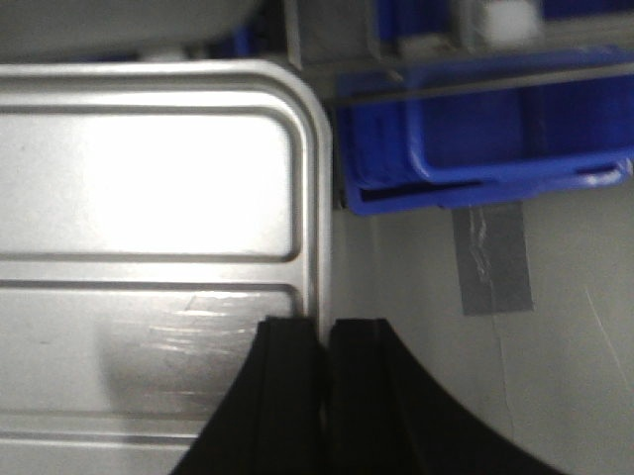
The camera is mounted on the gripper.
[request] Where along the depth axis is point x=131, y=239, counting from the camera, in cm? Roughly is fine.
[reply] 13 cm.
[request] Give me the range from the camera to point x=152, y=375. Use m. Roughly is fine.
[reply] 0.13 m.
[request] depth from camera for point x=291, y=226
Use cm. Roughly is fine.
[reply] 12 cm.
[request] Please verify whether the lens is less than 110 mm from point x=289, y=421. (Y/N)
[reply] Y.
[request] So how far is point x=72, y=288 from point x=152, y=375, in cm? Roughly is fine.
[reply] 3 cm.
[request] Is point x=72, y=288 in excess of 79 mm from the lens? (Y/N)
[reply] Y.
